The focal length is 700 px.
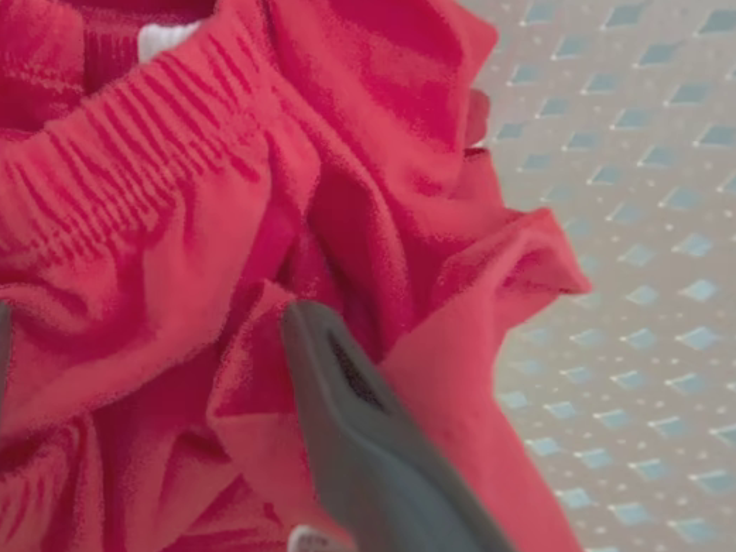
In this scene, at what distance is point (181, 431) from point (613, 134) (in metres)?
0.136

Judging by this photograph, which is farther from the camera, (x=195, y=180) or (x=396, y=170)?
(x=396, y=170)

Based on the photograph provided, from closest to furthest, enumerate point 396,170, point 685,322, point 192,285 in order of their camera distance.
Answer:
point 192,285 < point 396,170 < point 685,322

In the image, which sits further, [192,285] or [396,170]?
[396,170]

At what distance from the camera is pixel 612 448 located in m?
0.197

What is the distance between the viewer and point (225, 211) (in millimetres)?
101

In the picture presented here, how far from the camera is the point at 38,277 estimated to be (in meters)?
0.093

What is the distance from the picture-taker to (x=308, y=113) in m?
0.112

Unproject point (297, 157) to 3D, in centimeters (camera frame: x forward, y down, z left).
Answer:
(11.0, -1.9, 1.1)

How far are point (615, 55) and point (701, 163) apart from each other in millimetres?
32

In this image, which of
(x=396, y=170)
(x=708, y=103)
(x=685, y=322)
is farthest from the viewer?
(x=685, y=322)

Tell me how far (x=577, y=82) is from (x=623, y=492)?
0.098 metres

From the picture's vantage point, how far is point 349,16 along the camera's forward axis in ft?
0.401

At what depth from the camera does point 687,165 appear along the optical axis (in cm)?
18.8

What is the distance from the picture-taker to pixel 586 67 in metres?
0.183

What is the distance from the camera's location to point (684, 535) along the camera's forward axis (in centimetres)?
17.5

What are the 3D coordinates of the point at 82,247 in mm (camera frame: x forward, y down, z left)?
(95, -4, 41)

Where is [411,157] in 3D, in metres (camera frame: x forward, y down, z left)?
(0.123, -0.020, -0.007)

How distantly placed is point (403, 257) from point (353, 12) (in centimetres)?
4.4

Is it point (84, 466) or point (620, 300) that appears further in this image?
point (620, 300)

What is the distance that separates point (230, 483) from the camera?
0.113 meters

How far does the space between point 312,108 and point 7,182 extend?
5.1 cm

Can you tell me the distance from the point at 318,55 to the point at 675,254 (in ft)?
0.397
